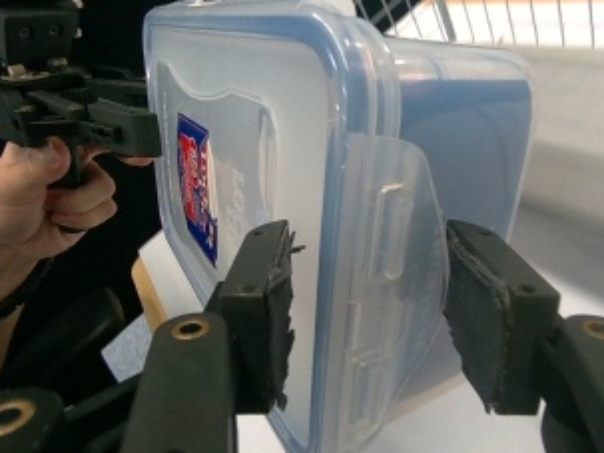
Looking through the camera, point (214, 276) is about 21.3 centimeters away.
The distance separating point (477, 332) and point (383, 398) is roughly 5.0 centimeters.
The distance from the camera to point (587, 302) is 23.0 centimeters.
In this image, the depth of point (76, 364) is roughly 44.4 centimeters.
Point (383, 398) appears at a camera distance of 12.1 centimeters.
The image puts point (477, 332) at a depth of 8.1 centimeters.
